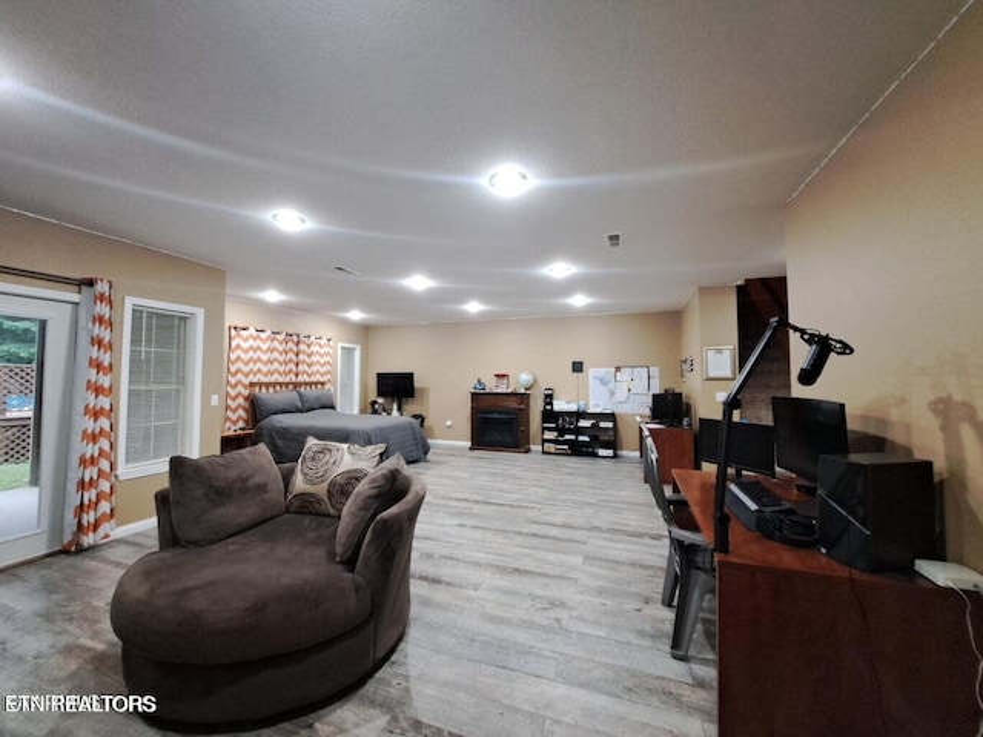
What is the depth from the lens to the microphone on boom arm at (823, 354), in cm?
136.6
